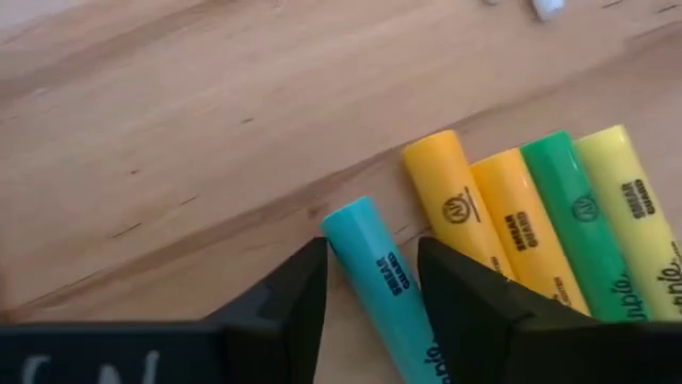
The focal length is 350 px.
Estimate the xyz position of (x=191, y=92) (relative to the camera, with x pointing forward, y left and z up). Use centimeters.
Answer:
(12.2, 5.4, 3.7)

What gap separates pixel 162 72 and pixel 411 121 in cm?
9.2

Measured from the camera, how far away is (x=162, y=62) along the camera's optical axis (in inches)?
4.83

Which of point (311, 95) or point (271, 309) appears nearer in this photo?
point (271, 309)

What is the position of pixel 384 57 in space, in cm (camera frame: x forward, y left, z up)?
(13.0, -1.5, 5.2)

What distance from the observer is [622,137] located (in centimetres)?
11.5

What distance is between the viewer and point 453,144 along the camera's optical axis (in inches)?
4.34

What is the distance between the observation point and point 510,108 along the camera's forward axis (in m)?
0.131

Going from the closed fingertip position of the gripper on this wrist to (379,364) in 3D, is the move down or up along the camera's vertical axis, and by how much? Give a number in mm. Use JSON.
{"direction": "down", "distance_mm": 37}

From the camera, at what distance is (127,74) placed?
0.121 m

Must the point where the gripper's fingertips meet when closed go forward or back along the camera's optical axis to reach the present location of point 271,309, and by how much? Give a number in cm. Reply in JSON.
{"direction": "back", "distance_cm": 4.6}

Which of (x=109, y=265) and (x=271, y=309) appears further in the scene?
(x=109, y=265)

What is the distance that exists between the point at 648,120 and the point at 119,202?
20.0 cm

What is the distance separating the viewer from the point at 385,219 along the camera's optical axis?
121mm

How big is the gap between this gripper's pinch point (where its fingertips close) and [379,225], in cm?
1.0

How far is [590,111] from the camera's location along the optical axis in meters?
0.134

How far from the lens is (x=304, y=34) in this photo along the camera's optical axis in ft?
0.423

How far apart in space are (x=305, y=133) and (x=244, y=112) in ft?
0.075

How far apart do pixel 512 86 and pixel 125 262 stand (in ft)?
0.500

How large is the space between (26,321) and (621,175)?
197mm

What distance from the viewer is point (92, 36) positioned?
0.400ft

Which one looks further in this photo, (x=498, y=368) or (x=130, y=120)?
(x=130, y=120)

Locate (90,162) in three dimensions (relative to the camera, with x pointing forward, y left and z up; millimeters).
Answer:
(116, 86, 11)

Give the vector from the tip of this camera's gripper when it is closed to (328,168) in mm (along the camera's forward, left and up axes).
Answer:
(13, 15, 29)

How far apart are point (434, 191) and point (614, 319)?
0.068 meters
